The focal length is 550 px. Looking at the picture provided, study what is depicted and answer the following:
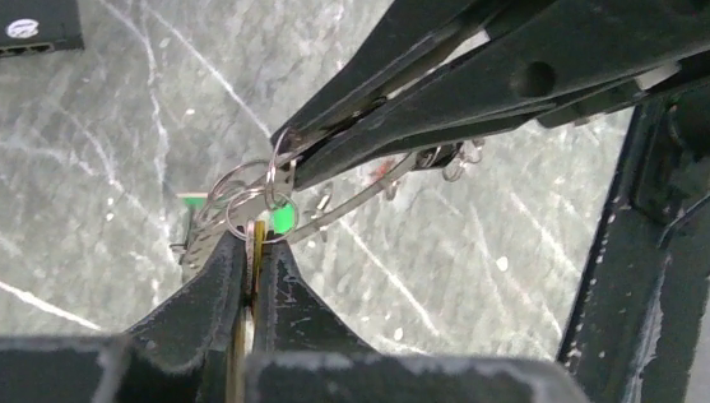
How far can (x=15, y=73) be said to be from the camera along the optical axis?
344 millimetres

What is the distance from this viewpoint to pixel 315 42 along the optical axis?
42.7cm

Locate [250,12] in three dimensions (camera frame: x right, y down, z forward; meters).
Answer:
(-0.081, -0.146, 0.411)

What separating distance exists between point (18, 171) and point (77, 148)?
0.040 meters

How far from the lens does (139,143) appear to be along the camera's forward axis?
370 mm

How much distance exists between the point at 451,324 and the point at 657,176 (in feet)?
0.785

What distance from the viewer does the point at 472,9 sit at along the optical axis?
0.126 meters

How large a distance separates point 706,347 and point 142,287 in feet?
1.581

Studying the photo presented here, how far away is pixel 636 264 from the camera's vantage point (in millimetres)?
511

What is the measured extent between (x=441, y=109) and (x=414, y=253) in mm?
309

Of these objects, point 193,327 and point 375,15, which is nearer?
point 193,327

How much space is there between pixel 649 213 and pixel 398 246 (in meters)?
0.239

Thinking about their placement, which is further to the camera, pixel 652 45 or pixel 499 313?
pixel 499 313

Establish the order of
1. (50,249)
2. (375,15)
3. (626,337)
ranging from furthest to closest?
(626,337) > (375,15) > (50,249)

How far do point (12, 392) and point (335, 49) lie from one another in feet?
1.390

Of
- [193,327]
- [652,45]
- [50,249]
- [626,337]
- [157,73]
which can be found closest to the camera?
[193,327]

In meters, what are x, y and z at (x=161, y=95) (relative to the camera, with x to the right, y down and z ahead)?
(-0.140, -0.077, 0.379)

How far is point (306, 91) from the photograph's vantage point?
16.54 inches

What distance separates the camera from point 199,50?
1.289 ft

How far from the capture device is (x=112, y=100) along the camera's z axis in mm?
367

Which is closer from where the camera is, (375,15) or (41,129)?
(41,129)

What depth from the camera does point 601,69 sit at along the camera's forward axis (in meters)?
0.113

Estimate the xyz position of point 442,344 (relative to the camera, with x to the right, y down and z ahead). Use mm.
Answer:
(65, 109, 437)
